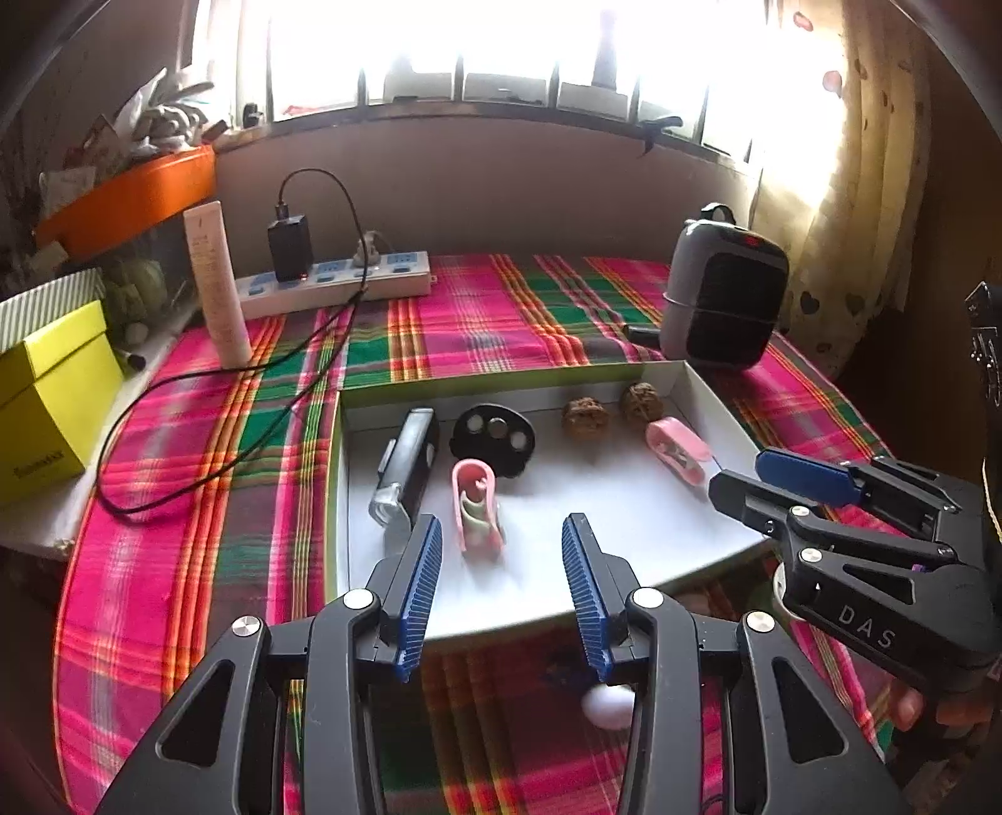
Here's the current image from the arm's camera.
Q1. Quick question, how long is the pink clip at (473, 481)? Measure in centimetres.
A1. 4.5

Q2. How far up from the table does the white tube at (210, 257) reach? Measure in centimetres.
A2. 13.5

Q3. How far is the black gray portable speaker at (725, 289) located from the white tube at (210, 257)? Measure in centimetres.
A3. 40.5

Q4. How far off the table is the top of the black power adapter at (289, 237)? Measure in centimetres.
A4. 9.3

